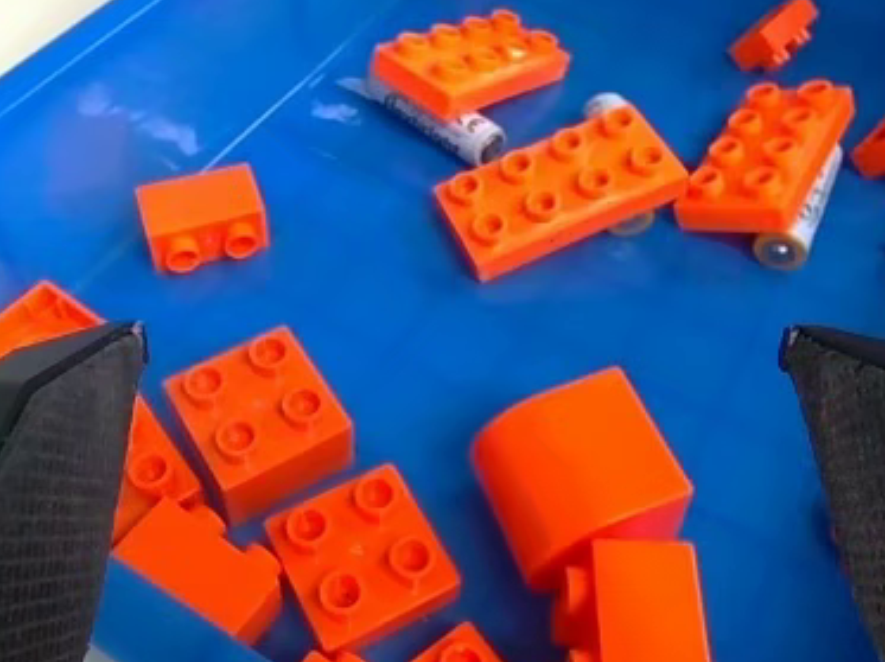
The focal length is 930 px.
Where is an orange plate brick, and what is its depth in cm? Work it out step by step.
Position in the image: (366, 563)
Opposite edges: (330, 488), (397, 627)
Size in pixels = sqrt((397 - 330)^2 + (627 - 488)^2) = 154 px
Real size ≈ 3.1 cm
Distance = focal length * real size / size in pixels = 930 * 3.1 / 154 = 18.7 cm
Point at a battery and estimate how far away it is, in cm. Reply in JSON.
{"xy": [470, 136], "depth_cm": 26.4}
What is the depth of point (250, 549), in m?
0.181
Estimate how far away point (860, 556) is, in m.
0.087
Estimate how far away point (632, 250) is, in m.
0.251
